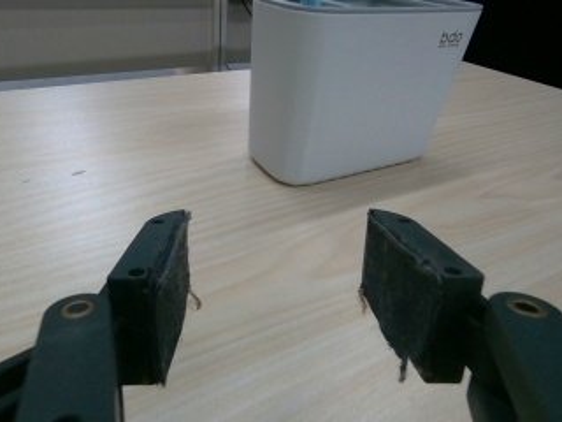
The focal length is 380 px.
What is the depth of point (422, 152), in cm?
30.2
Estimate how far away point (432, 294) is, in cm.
7.1
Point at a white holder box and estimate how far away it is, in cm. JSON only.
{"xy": [355, 62], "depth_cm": 21.9}
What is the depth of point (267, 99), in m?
0.244
